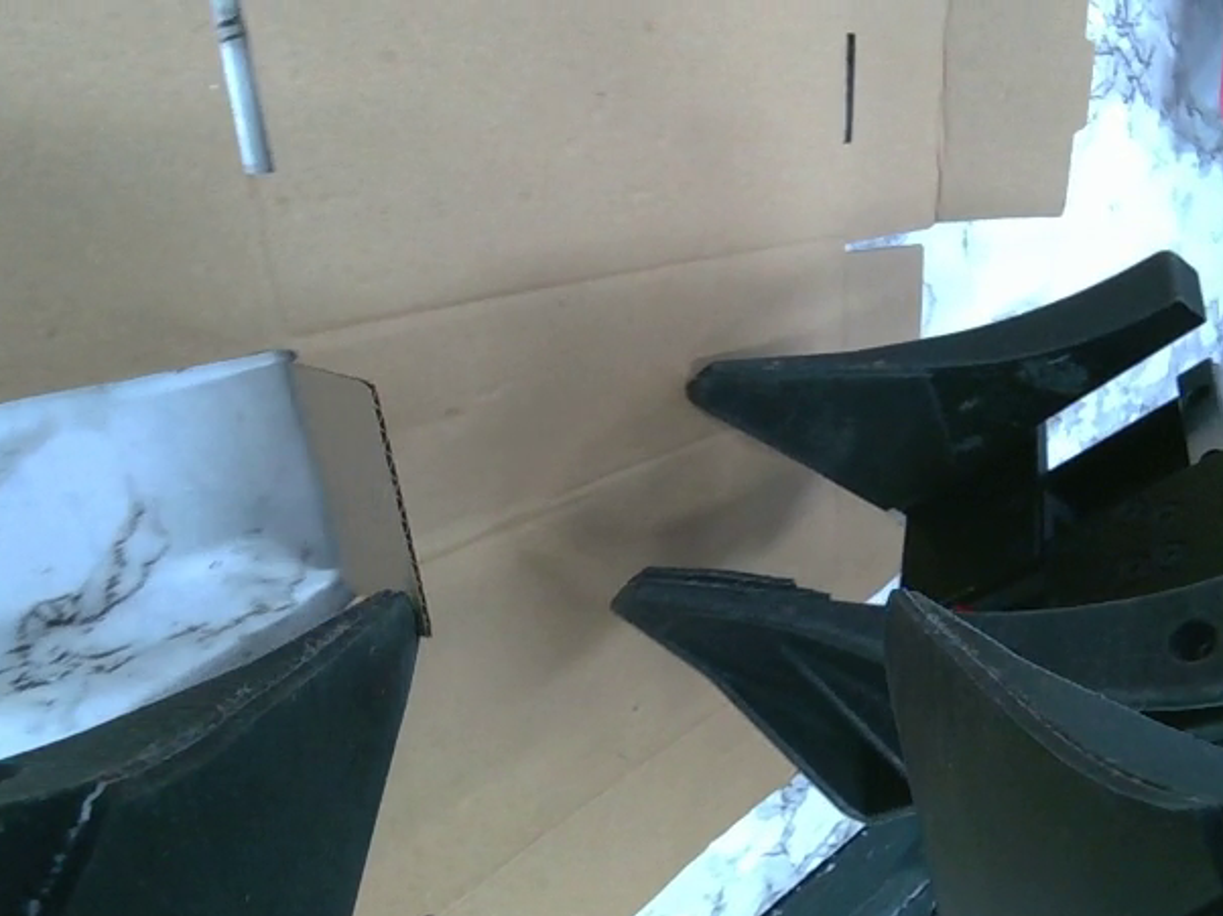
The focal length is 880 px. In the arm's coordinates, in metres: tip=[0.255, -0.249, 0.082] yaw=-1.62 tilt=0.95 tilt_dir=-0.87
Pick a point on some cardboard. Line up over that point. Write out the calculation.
Cardboard: pixel (569, 193)
Where the gripper would land: (432, 521)
Gap right in the image ≈ 0.040 m
Gap up in the image ≈ 0.070 m
Image right, in the arm's axes = (cos(yaw), sin(yaw)) = (cos(-1.62), sin(-1.62)) = (-0.049, -0.999)
Image up, in the arm's axes = (-sin(yaw), cos(yaw)) = (0.999, -0.049)
Move = gap right × image right + gap up × image up = 0.040 × (-0.049, -0.999) + 0.070 × (0.999, -0.049) = (0.068, -0.043) m
New position = tip + move = (0.255, -0.249) + (0.068, -0.043) = (0.323, -0.292) m
Distance to move = √(0.068² + (-0.043)²) = 0.080 m
Lined up before the move (within 0.02 m)? 0.080 ≥ 0.02, so no
